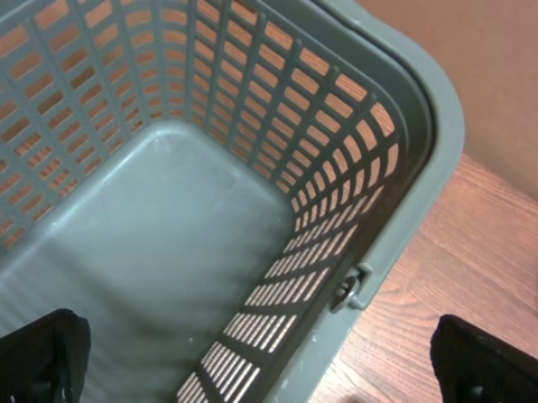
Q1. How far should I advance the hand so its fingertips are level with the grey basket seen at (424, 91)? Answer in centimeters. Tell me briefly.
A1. Still 16.8 cm.

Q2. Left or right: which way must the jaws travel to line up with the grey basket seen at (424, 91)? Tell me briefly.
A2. Pretty sure it's right.

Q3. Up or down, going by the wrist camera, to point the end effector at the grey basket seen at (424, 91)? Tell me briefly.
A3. Up from the camera's view.

